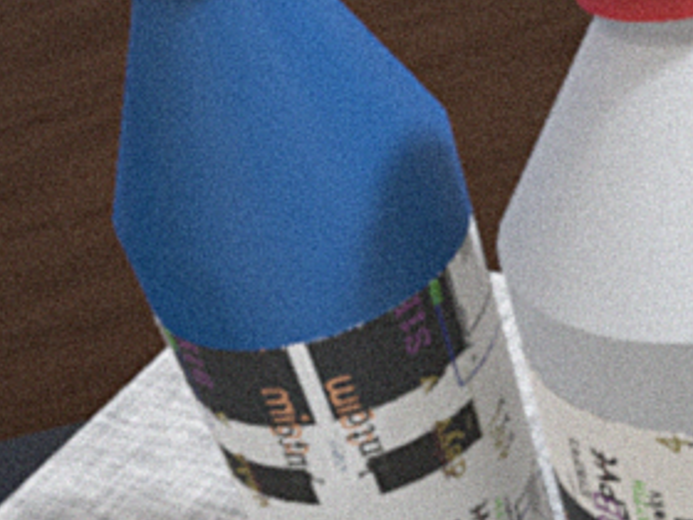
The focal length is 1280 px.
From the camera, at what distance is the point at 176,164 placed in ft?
0.674

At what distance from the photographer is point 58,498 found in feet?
1.209

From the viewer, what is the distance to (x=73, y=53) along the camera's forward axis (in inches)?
25.75

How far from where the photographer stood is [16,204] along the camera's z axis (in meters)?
0.697

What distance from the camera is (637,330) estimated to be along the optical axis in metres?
0.169

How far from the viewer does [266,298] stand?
0.207 meters
